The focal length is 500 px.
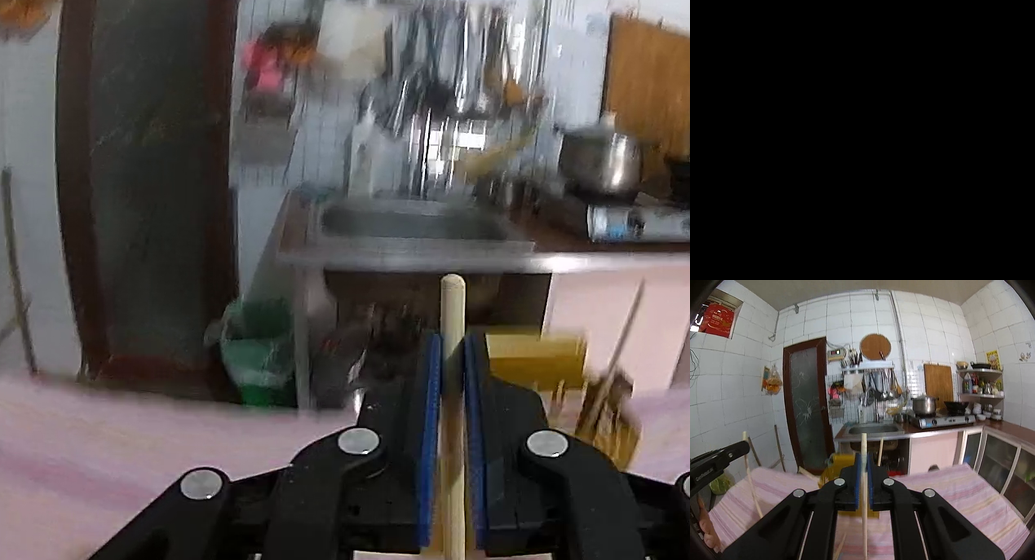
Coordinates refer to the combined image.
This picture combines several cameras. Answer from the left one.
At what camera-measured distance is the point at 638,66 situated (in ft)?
4.67

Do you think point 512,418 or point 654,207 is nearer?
point 512,418

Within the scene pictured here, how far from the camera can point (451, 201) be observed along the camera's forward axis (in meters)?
1.49

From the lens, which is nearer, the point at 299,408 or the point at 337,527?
the point at 337,527

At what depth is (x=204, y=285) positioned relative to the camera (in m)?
1.69

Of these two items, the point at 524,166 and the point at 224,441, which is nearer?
the point at 224,441

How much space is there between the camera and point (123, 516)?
0.37 m

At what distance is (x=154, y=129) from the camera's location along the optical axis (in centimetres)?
149.0

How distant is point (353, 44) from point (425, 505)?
1.35 meters

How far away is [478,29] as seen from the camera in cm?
134.1

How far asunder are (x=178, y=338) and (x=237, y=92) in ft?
2.90

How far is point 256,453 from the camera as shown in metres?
0.46

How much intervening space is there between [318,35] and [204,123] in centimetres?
46.6

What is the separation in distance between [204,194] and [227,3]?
0.60 metres

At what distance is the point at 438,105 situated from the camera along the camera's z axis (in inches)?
53.03

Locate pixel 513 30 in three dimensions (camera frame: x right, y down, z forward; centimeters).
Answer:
(50.6, -78.2, 137.7)

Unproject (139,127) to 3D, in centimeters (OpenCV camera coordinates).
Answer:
(-68.1, -46.1, 148.4)
